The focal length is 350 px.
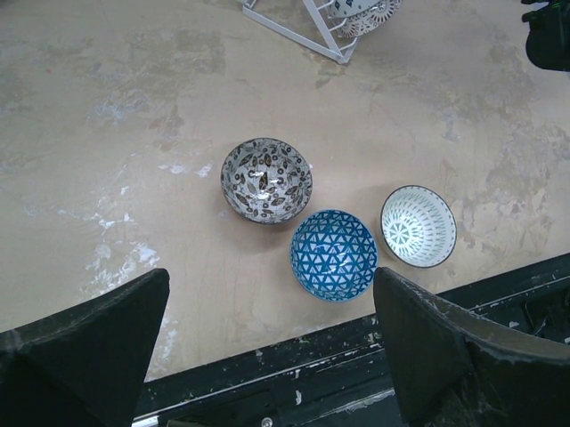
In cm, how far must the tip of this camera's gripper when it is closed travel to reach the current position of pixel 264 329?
32.3

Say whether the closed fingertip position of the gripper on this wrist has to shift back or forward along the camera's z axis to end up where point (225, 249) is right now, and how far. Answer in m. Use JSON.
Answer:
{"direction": "forward", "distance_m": 0.315}

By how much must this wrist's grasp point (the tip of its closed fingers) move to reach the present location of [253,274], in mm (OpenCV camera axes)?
(-40, 52, 314)

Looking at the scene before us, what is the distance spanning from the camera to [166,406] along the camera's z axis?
40.1 centimetres

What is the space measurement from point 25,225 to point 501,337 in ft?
1.64

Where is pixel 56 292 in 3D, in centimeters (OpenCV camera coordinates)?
(-27.4, 8.9, 40.3)

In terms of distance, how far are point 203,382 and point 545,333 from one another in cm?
51.4

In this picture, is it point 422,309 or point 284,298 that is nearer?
point 422,309

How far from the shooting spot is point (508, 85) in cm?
67.6

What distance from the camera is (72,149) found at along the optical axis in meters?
0.45

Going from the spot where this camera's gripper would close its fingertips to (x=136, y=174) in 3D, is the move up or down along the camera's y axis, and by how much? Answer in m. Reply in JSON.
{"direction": "up", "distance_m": 0.081}

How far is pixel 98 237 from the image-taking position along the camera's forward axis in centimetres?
43.0

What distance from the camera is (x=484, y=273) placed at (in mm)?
546

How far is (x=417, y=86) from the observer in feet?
2.03

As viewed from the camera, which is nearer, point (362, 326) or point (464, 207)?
point (362, 326)

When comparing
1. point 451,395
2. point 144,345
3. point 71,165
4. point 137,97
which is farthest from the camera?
point 137,97

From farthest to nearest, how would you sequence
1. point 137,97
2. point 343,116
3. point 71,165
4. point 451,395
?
point 343,116 > point 137,97 > point 71,165 > point 451,395

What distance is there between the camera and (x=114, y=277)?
42.2cm

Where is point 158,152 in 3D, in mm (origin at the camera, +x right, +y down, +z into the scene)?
(-181, -88, 477)

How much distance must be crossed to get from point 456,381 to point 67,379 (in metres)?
0.09

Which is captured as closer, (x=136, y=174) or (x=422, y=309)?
(x=422, y=309)

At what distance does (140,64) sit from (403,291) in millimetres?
533

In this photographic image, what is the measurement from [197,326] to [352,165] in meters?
0.33

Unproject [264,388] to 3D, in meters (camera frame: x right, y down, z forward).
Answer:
(-0.031, 0.212, 0.424)

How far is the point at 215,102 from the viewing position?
51.8cm

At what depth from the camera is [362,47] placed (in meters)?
0.61

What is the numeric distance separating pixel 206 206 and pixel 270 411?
27.1cm
